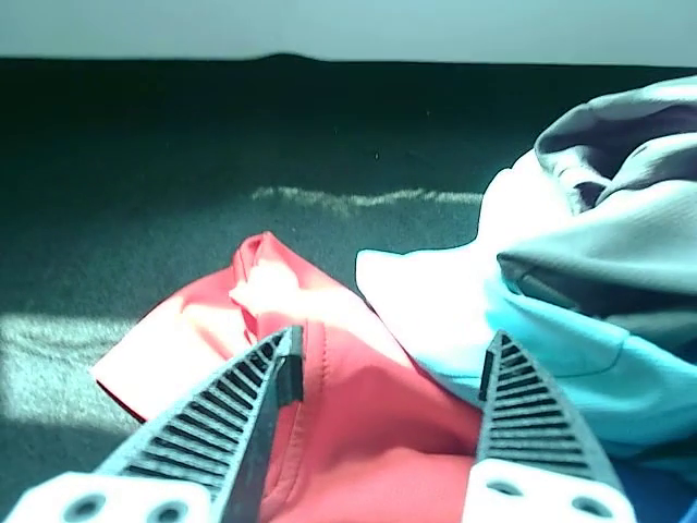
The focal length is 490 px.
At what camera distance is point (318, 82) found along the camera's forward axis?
1.344 ft

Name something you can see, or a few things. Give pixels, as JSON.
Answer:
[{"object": "red shirt", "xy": [349, 437]}]

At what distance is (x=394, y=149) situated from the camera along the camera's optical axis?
35.1 cm

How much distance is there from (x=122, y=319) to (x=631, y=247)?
235mm

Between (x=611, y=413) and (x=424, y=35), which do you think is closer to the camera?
(x=611, y=413)

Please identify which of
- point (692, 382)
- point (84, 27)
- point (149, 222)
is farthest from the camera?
point (84, 27)

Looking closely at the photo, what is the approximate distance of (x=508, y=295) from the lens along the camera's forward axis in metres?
0.168

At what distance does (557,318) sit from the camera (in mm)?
158

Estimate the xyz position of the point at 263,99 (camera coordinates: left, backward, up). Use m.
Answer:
(0.058, -0.395, 0.123)

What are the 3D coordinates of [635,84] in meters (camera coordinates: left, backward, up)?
(-0.240, -0.399, 0.136)

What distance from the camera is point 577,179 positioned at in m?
0.202

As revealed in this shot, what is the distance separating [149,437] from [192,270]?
207 millimetres

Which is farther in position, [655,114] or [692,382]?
[655,114]

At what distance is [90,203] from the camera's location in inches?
12.70

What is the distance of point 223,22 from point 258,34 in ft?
0.099

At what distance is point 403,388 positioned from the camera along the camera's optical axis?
0.191 metres

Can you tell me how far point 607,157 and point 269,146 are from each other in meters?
0.218

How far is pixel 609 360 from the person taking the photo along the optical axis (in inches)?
6.06
